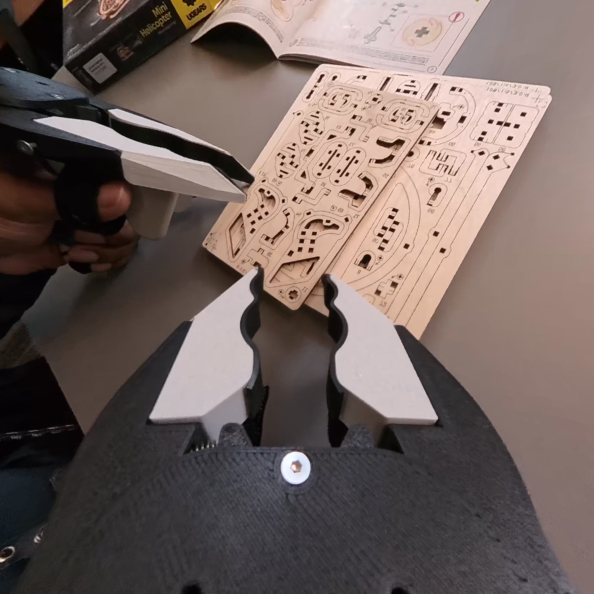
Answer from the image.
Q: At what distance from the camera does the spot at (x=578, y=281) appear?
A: 5.0 in
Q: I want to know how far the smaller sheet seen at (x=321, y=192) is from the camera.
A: 6.8 in
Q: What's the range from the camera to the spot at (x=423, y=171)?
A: 6.2 in
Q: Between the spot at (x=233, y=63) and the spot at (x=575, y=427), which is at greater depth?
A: the spot at (x=233, y=63)
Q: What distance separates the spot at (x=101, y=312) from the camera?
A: 8.6 in
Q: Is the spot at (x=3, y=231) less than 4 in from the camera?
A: no
